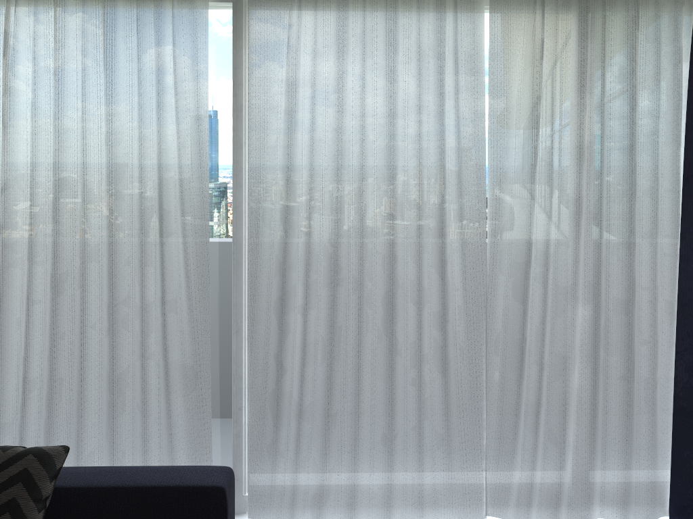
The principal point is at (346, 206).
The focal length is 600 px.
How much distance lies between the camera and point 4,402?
2.77 meters

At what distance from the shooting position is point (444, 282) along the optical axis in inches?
108

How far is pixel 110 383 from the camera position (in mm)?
2771

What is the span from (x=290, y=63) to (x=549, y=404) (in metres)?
2.01

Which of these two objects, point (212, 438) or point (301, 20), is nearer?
point (301, 20)

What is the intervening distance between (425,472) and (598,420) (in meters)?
0.85

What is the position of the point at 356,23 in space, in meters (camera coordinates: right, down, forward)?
(0.05, -0.85, 2.77)

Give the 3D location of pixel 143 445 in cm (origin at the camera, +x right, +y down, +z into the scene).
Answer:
(-95, 112, 280)

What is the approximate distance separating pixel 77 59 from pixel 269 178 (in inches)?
41.7

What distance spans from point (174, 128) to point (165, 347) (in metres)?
1.02

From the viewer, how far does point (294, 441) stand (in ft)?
9.12

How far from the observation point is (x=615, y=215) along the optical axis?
283cm

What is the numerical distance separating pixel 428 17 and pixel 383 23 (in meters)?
0.22

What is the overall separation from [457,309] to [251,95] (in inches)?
54.6

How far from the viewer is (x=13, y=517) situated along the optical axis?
2.00m

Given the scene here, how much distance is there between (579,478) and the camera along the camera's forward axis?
9.31 feet

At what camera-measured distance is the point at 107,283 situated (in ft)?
9.10

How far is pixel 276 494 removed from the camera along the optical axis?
2.79 m

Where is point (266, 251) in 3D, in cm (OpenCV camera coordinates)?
(-37, 21, 279)
